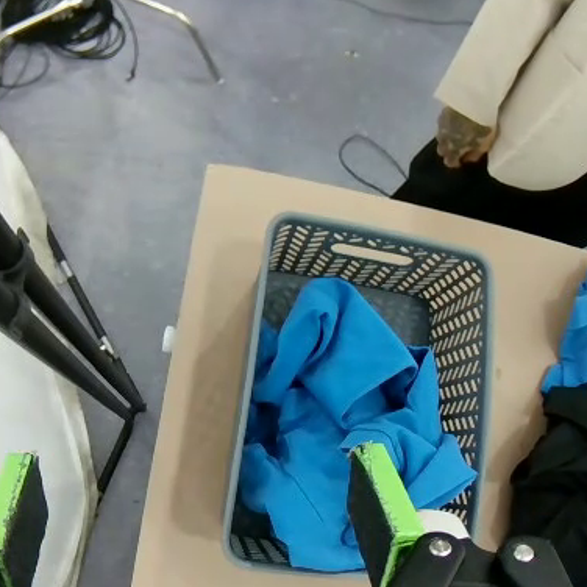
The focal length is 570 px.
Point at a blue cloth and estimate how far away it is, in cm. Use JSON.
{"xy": [339, 384], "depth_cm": 45.9}
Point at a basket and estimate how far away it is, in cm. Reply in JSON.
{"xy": [428, 288], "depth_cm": 58.6}
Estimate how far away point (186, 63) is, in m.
1.687
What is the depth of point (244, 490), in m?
0.483
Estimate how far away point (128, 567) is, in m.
1.313
